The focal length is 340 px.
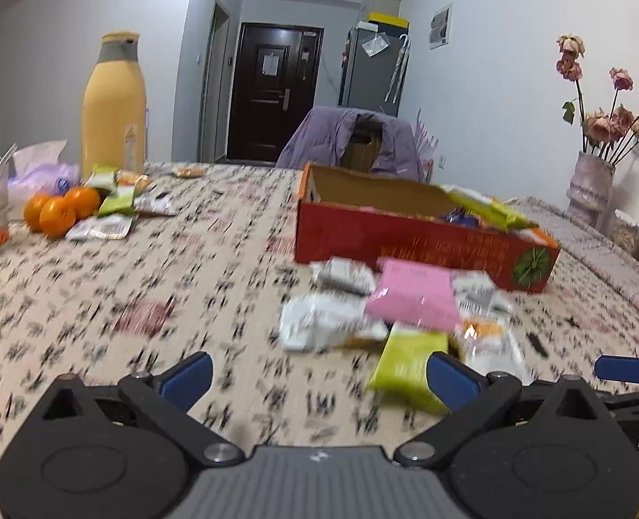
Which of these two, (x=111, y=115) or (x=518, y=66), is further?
(x=518, y=66)

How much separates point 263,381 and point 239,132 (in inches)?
191.92

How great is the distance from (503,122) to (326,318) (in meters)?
1.558

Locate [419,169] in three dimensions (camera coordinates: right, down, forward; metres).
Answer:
(0.434, -0.396, 1.388)

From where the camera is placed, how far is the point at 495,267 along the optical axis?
35.4 centimetres

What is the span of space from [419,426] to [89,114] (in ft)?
2.277

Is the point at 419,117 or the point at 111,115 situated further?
the point at 419,117

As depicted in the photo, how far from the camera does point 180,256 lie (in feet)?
1.101

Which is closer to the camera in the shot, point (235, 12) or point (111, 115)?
point (111, 115)

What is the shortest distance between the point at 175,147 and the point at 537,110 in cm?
269.2

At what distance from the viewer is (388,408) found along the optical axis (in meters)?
0.194

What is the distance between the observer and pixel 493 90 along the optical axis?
4.592 ft

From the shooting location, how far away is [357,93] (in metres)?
2.910

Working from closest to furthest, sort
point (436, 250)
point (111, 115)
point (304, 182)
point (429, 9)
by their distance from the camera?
point (436, 250)
point (304, 182)
point (111, 115)
point (429, 9)

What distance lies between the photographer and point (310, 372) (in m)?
0.216

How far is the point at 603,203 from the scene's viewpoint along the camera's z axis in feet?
2.229

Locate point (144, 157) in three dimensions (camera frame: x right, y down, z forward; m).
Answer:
(-0.364, -0.214, 0.611)

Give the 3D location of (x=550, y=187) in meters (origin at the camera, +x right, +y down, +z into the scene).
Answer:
(0.867, -0.279, 1.028)

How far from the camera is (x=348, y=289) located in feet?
0.968

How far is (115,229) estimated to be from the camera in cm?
35.6

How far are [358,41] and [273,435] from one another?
332.5 cm

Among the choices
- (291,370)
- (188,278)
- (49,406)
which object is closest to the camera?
(49,406)

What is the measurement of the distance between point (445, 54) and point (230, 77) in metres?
3.249
